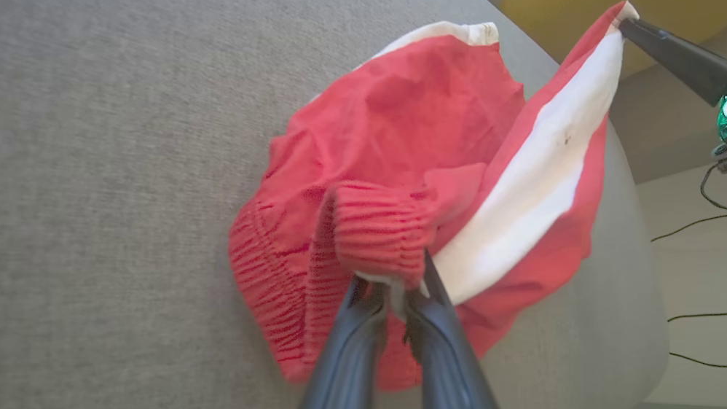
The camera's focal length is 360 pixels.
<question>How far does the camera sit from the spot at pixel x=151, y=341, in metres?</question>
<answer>roughly 0.121 meters</answer>
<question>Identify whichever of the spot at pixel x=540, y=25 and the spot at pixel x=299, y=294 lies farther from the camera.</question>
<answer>the spot at pixel x=540, y=25</answer>
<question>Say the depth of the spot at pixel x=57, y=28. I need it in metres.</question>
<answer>roughly 0.123 meters</answer>
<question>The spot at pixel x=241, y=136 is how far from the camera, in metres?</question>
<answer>roughly 0.152 meters</answer>
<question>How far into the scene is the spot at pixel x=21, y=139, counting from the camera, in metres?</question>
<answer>roughly 0.112 meters</answer>
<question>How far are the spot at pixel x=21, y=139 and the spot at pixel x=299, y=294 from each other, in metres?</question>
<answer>roughly 0.097 meters</answer>
